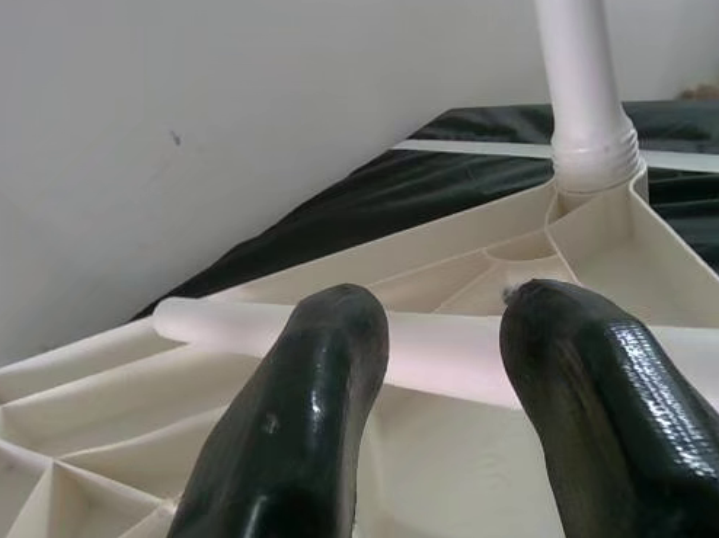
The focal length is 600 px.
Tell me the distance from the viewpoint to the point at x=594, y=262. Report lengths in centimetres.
33.1 centimetres
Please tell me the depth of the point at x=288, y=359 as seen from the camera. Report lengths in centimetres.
7.1 centimetres
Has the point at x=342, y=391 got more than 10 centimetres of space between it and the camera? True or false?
false
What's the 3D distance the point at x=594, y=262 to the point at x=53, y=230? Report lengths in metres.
0.419 metres
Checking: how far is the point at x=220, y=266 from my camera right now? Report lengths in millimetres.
547 millimetres
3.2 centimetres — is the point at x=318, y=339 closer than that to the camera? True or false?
false
